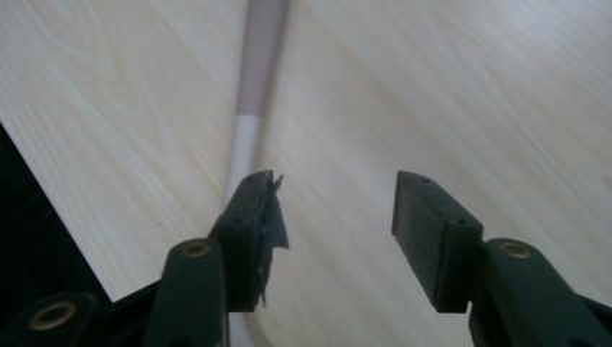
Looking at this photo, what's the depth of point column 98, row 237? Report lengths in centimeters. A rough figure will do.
Roughly 16 cm
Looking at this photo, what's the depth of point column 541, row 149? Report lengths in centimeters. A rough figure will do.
Roughly 19 cm
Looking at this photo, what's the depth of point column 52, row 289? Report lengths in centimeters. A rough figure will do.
Roughly 23 cm
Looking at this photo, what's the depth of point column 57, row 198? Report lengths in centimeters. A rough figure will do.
Roughly 17 cm
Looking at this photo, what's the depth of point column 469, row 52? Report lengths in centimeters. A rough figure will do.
Roughly 20 cm
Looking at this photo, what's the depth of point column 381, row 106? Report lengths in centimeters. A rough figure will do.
Roughly 19 cm
